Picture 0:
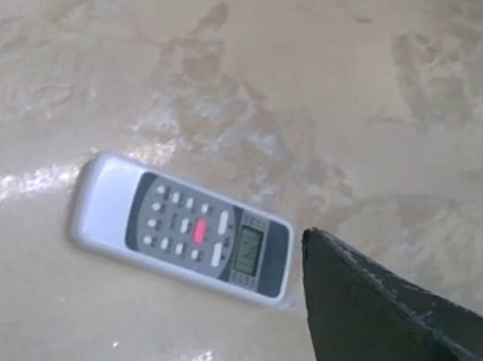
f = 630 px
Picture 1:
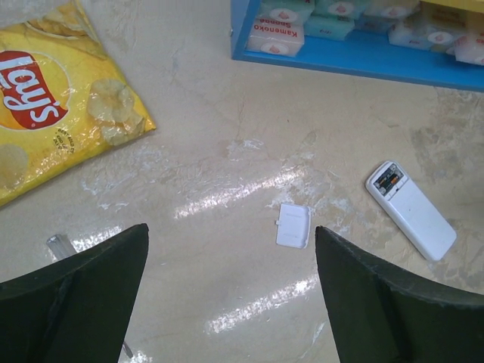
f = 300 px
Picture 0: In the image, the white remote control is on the left.
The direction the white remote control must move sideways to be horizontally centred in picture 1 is left.
